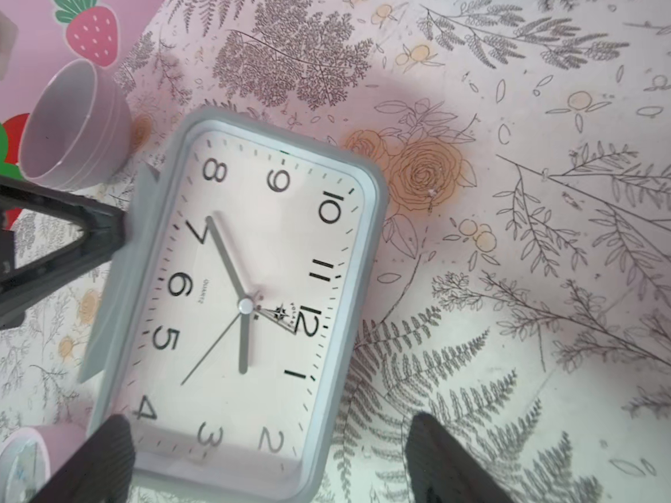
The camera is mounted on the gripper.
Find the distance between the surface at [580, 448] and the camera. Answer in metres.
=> ~0.174 m.
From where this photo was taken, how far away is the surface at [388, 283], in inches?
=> ~8.6 in.
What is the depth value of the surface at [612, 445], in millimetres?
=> ~171 mm.
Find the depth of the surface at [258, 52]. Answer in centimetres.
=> ~30.8 cm.
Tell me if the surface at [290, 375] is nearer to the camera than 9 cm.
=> No.
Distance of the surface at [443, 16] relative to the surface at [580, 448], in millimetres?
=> ~222 mm.
